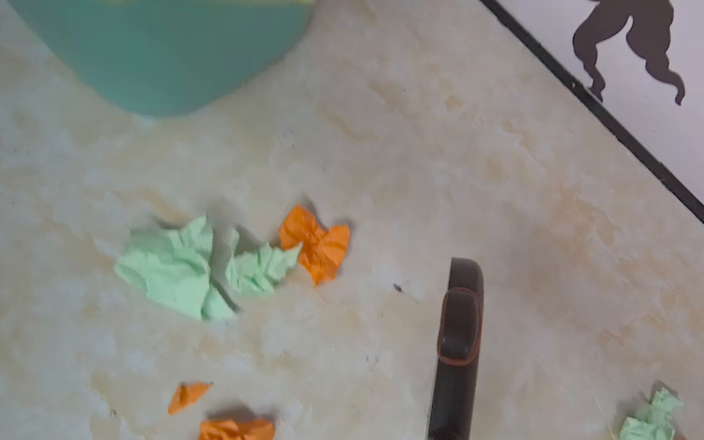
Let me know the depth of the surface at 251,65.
37.9 cm.
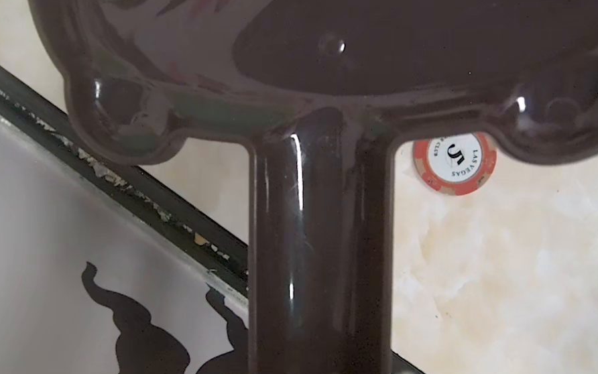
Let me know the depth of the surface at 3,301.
26.1 cm.
